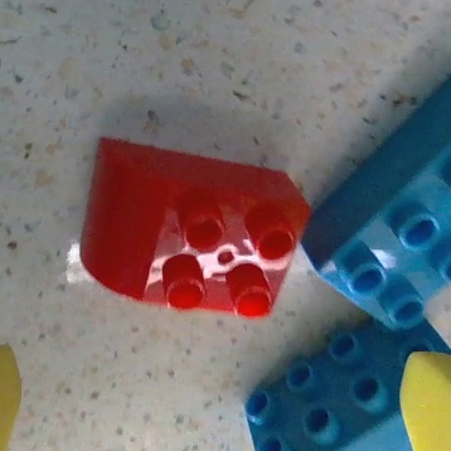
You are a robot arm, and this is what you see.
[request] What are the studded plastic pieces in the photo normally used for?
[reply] They are toy bricks that are snapped together to build things.
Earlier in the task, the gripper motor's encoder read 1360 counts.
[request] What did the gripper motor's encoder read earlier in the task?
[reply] 1360 counts
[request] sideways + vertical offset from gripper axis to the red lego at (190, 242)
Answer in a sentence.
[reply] Move the gripper 0 centimetres left and 2 centimetres up.
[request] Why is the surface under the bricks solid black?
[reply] It isn't black; it is a pale surface with darker speckles.
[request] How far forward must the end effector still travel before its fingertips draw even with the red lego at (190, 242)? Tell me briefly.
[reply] Approx. 2 centimetres.
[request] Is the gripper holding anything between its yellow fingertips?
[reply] No, nothing is held between the yellow fingertips.
